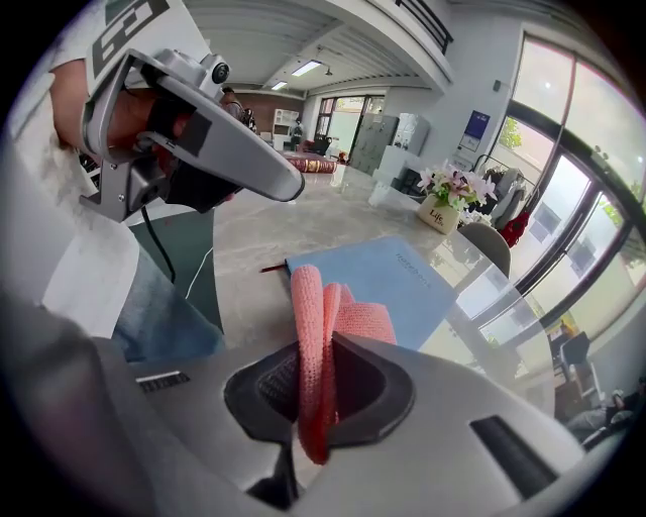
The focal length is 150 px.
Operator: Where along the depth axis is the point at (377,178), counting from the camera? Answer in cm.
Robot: Approximately 272.1 cm.
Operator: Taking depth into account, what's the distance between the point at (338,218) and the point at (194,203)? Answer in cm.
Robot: Just about 22.9 cm.
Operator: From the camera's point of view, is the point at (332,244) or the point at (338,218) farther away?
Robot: The point at (338,218), by depth.
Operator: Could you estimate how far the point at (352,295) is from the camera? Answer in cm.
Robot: Approximately 15.3 cm.
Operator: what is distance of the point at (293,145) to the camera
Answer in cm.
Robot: Depth: 447.9 cm.
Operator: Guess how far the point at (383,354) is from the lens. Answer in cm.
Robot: Estimated at 6.8 cm.
